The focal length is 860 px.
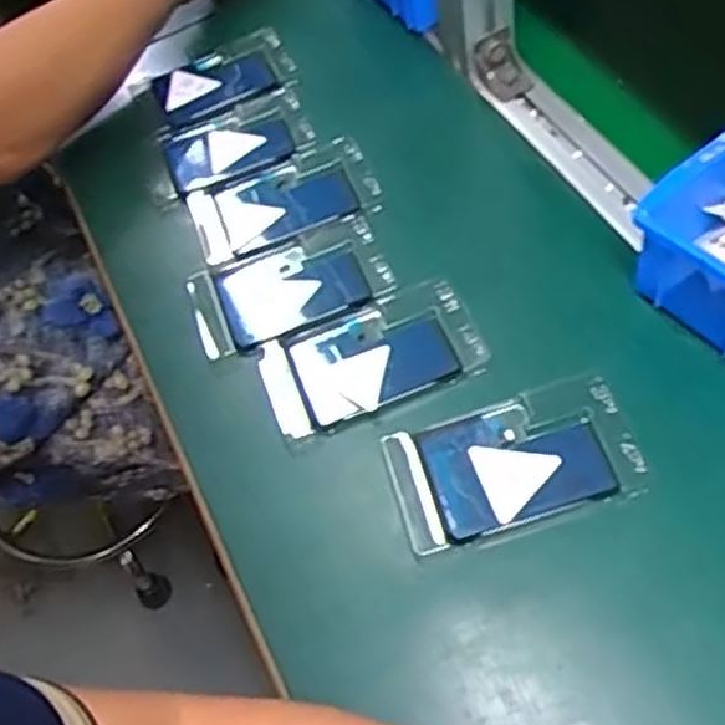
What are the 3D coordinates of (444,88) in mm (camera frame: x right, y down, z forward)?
(60, -200, 622)

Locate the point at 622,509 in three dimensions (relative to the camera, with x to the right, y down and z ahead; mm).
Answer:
(129, 73, 426)

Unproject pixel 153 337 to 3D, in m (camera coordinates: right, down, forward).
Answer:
(-0.129, -0.015, 0.530)

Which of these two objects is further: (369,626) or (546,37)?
(546,37)

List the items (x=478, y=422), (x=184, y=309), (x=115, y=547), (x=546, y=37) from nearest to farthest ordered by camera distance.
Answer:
(x=478, y=422), (x=184, y=309), (x=546, y=37), (x=115, y=547)

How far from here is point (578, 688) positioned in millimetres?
388

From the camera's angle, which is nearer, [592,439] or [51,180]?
[592,439]

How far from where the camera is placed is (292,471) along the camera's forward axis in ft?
1.58

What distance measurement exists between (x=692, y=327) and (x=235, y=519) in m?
0.28

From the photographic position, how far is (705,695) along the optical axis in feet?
1.23

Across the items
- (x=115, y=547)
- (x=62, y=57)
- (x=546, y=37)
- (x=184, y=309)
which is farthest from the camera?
(x=115, y=547)

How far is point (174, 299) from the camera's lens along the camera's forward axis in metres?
0.52

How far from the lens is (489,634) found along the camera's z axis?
15.99 inches

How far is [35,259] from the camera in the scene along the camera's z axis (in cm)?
79.9

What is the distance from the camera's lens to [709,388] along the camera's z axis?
1.521ft

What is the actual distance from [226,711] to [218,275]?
0.897ft

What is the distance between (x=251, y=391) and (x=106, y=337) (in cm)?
30.9

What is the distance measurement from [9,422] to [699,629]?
0.58 m

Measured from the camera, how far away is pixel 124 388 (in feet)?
2.53

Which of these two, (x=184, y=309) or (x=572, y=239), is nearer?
(x=184, y=309)

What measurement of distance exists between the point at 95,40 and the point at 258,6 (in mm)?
149

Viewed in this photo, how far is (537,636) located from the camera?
401mm

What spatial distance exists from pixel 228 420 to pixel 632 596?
0.797ft
